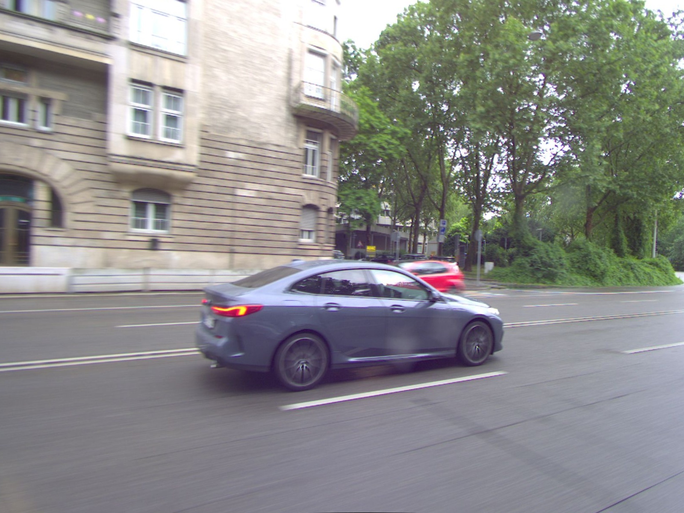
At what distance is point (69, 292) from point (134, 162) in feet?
17.1

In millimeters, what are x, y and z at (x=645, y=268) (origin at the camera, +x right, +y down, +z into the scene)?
(26436, 1022, 35022)

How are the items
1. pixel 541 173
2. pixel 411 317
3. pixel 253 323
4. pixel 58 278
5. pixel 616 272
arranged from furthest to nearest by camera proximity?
1. pixel 616 272
2. pixel 541 173
3. pixel 58 278
4. pixel 411 317
5. pixel 253 323

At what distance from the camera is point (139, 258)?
1712 centimetres

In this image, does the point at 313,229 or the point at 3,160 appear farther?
the point at 313,229

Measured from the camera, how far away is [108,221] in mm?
16629

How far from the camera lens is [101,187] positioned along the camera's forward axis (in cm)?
1649

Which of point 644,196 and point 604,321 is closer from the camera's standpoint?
point 604,321

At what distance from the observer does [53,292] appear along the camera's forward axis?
1343 centimetres

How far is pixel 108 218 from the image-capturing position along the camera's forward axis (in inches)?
655

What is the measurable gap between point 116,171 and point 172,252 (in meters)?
3.53

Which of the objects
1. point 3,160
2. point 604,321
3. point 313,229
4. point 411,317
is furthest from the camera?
point 313,229

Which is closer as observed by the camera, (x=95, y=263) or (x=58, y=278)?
(x=58, y=278)

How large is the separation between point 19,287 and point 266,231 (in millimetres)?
8956

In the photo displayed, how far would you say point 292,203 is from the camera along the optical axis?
1987 cm

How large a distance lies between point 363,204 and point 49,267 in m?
17.3

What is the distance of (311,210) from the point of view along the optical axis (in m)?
20.7

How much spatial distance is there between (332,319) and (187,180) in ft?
46.5

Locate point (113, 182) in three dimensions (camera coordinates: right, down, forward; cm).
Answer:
(-868, -271, 1664)

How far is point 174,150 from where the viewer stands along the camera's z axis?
16.7m

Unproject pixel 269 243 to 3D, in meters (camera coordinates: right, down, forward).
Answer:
(-3.31, -0.56, 19.45)

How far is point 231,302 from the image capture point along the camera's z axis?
439 cm

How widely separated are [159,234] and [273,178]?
5.31 metres
